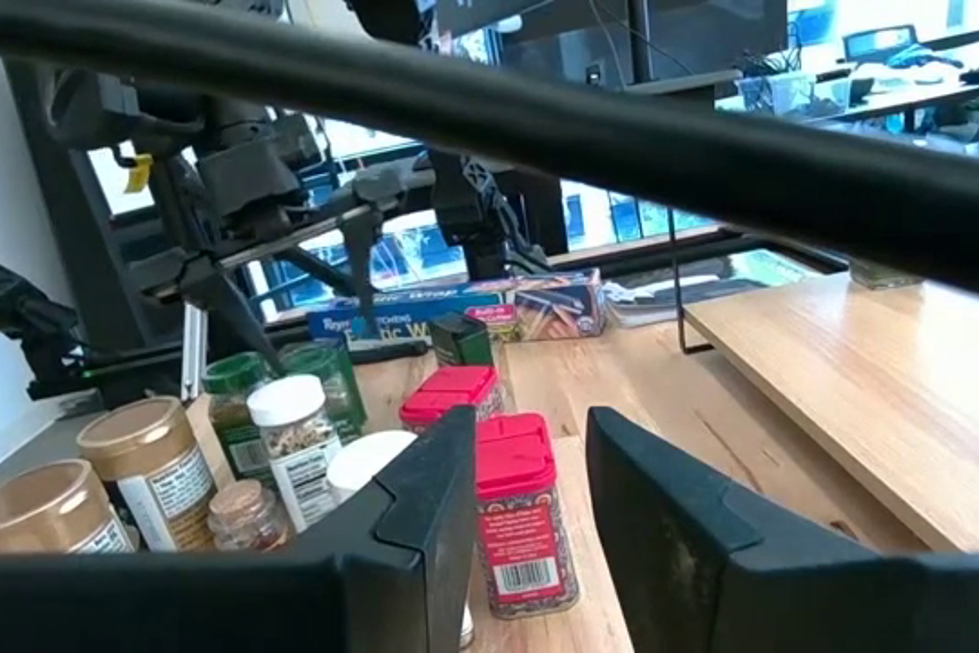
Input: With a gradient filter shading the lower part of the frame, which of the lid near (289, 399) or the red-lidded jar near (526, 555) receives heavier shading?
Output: The red-lidded jar
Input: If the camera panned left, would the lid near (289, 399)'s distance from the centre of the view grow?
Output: No
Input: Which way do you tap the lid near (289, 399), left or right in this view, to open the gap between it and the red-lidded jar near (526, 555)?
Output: Left
